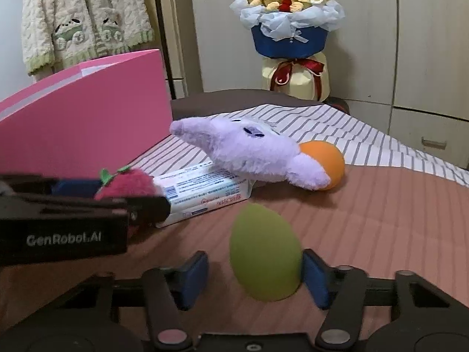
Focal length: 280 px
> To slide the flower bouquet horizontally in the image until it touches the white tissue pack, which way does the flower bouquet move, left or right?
left
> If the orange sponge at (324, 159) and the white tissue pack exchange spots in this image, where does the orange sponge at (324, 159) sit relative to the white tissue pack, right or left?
left
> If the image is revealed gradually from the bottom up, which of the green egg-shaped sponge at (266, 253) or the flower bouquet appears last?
the flower bouquet
